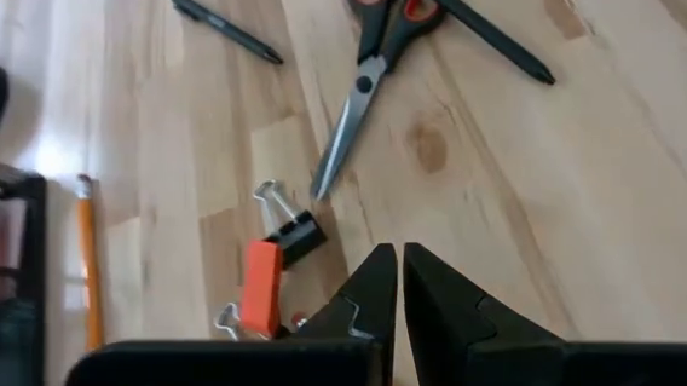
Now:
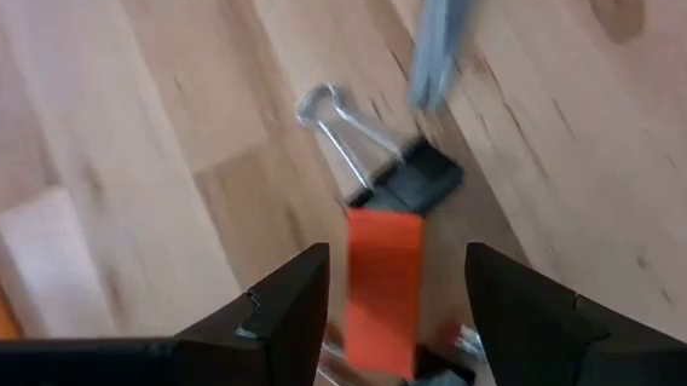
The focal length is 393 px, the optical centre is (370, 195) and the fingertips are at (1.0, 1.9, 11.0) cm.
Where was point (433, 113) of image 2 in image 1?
[320, 201]
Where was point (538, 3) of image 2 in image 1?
[390, 148]
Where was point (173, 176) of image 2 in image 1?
[190, 218]
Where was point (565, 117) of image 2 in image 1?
[390, 211]
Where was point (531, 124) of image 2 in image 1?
[371, 213]
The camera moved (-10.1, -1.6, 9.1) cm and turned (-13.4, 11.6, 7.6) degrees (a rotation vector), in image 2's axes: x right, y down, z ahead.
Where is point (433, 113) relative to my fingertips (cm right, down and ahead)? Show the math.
Match in image 1: (320, 201)
Lens distortion: small
Corrected for the turn = (320, 201) rotated by (13.4, -11.6, -7.6) degrees = (228, 118)
Shift in x = 228 - 433 = -205 px
Pixels from centre = 228 - 370 = -142 px
Depth = (focal length * move right - pixels from centre * move ahead) / shift = (393 * (-10.1) - (-142) * 9.1) / (-205) = (-3969.3 - (-1292.2)) / (-205) = -2677.1 / (-205) = 13.1 cm
Right of the camera = (x - centre x) * depth / focal length = (433 - 370) * 13.1 / 393 = 2.1 cm
Down from the camera = (y - centre y) * depth / focal length = (113 - 195) * 13.1 / 393 = -2.7 cm
From the fingertips = (right, down, depth) - fingertips = (2.1, -2.7, 13.1) - (1.0, 1.9, 11.0) = (1.1, -4.6, 2.1) cm
If I closed now, would that point be between the fingertips? no
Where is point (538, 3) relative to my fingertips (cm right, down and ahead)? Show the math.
Match in image 1: (390, 148)
Lens distortion: small
Corrected for the turn = (390, 148) rotated by (13.4, -11.6, -7.6) degrees = (295, 52)
Shift in x = 295 - 538 = -243 px
Pixels from centre = 295 - 370 = -75 px
Depth = (focal length * move right - pixels from centre * move ahead) / shift = (393 * (-10.1) - (-75) * 9.1) / (-243) = (-3969.3 - (-682.5)) / (-243) = -3286.8 / (-243) = 13.5 cm
Right of the camera: about 5.9 cm
Down from the camera: about -6.7 cm
From the fingertips = (right, down, depth) - fingertips = (5.9, -6.7, 13.5) - (1.0, 1.9, 11.0) = (4.9, -8.6, 2.5) cm
If I closed now, would that point be between the fingertips? no
